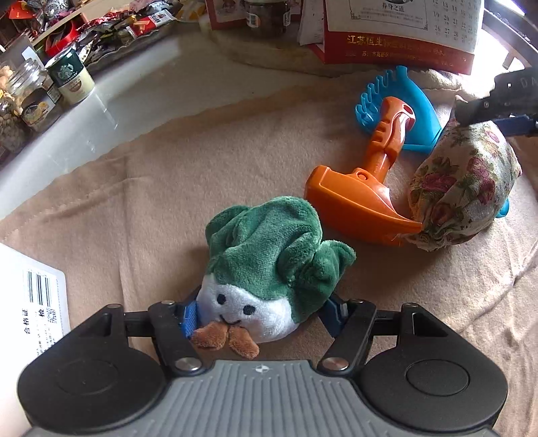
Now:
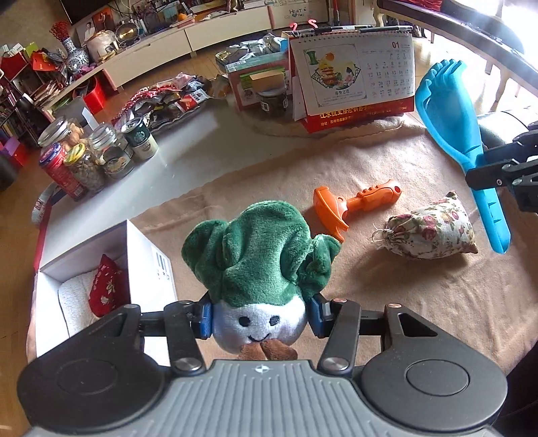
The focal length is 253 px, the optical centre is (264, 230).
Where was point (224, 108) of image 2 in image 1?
[194, 33]
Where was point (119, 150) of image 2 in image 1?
[41, 92]
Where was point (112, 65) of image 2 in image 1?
[90, 7]
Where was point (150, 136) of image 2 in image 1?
[83, 71]
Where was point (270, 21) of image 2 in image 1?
out of view
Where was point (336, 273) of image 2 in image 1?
hidden
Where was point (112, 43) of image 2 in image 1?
out of view
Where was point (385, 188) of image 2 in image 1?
hidden
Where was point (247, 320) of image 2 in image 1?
moved
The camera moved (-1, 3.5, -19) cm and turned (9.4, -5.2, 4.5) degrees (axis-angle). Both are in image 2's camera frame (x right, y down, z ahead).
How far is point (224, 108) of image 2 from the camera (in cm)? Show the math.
Match in image 1: (194, 33)
Lens distortion: too large to triangulate
Depth ≈ 55.7 cm
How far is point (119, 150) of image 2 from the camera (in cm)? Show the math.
Match in image 1: (41, 92)
Lens distortion: too large to triangulate
Depth ≈ 47.2 cm
